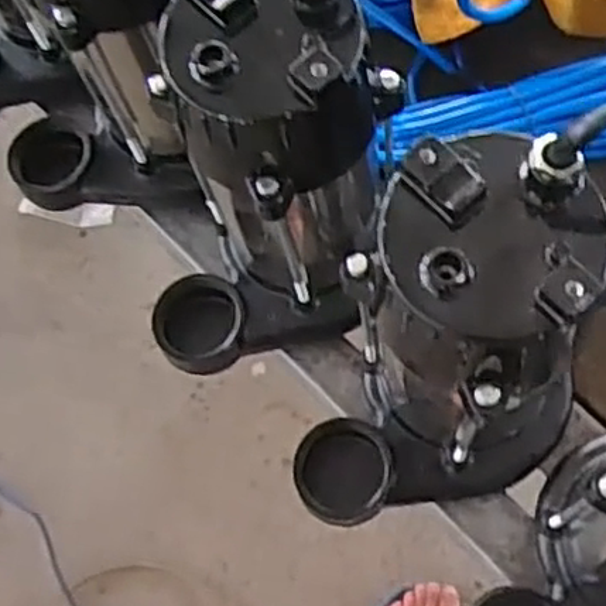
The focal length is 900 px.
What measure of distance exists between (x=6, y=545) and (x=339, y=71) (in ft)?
3.87

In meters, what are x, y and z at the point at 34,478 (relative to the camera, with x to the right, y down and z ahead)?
(-0.417, 0.270, 1.450)

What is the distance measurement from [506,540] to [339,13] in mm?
305

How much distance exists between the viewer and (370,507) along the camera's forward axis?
1.616 ft

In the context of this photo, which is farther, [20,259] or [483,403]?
[20,259]

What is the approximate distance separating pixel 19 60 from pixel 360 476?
1.199ft

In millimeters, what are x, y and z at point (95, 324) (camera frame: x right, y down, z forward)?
(-340, 33, 1503)

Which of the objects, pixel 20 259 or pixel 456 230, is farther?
pixel 20 259

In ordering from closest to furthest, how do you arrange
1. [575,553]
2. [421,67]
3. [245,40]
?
[245,40] → [575,553] → [421,67]

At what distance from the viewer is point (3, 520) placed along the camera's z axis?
1347mm

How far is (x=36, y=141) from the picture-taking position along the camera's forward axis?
0.60 metres

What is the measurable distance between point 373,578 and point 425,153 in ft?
3.59

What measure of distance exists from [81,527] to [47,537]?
13.2cm

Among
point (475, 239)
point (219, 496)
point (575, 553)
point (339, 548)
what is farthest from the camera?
point (219, 496)

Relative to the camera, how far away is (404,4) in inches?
23.20

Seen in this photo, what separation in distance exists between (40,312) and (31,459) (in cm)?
23.2

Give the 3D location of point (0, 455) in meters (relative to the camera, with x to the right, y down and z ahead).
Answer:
(-0.465, 0.233, 1.436)

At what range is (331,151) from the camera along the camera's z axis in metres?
0.40

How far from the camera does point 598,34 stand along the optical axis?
592 mm

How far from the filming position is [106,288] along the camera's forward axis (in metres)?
1.51

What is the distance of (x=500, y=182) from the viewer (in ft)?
1.09

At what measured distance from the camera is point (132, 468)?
4.859 ft

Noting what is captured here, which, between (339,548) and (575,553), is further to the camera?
(339,548)
